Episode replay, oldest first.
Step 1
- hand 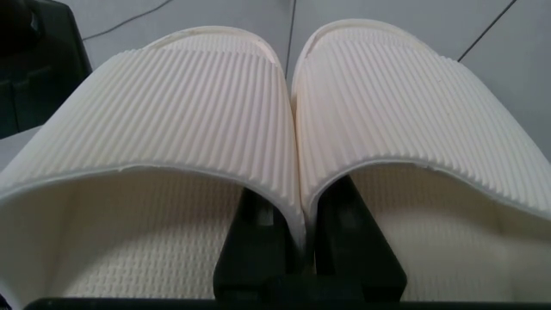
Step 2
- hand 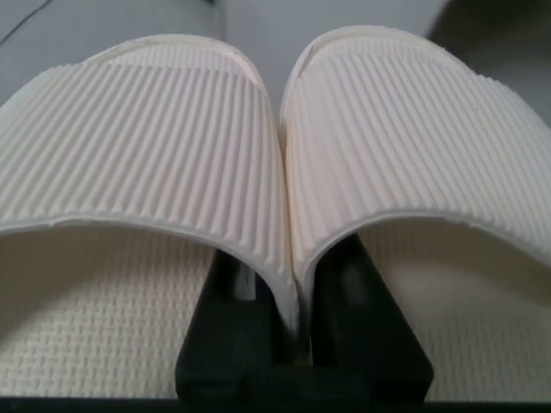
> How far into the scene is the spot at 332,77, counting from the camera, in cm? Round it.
roughly 13 centimetres
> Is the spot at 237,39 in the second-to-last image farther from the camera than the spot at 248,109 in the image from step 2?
yes
